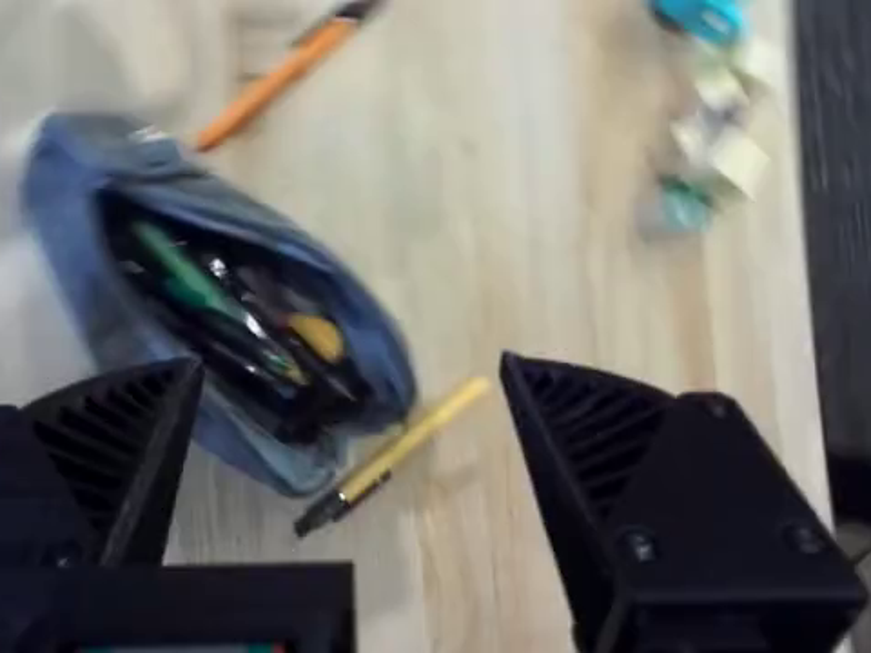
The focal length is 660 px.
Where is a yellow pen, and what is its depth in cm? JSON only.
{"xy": [369, 477], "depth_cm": 38.7}
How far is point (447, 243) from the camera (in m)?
0.41
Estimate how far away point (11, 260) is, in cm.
35.0
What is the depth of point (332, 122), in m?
0.39
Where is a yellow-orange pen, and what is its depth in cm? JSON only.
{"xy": [338, 26], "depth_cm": 38.7}
